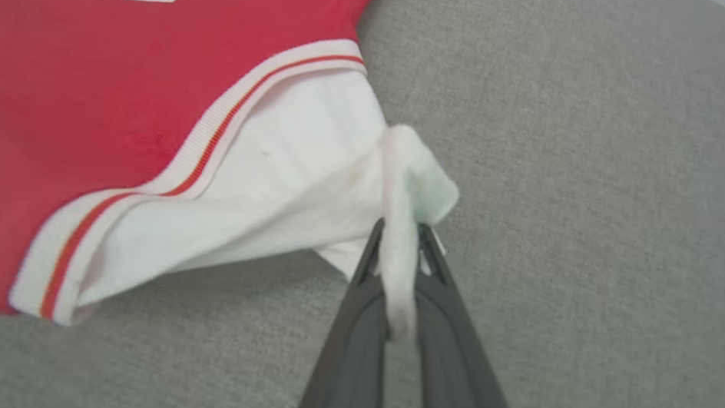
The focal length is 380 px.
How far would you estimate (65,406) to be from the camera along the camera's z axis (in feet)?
0.444

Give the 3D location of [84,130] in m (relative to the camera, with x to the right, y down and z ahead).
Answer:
(-0.115, -0.031, 0.163)

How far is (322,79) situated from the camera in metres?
0.172

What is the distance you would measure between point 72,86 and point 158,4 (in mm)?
59

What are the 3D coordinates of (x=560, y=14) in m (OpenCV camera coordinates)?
(0.128, -0.124, 0.230)

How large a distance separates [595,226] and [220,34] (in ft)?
0.668

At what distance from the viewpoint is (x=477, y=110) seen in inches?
7.43

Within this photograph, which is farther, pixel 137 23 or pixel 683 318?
pixel 137 23

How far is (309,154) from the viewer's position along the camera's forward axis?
156mm

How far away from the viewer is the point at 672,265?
0.541 ft

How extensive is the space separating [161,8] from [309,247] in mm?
147

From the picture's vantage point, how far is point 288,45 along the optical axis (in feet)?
0.600

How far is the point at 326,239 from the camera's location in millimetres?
143

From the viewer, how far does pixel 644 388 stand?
144 mm

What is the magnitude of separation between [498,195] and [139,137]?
0.519ft

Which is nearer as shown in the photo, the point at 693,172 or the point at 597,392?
the point at 597,392

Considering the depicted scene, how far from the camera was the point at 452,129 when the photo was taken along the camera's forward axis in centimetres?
18.2

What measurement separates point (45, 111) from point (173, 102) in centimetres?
5.1

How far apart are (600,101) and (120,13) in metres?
0.257

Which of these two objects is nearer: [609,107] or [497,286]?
[497,286]

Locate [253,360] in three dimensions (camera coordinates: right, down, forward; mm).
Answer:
(-40, 58, 141)
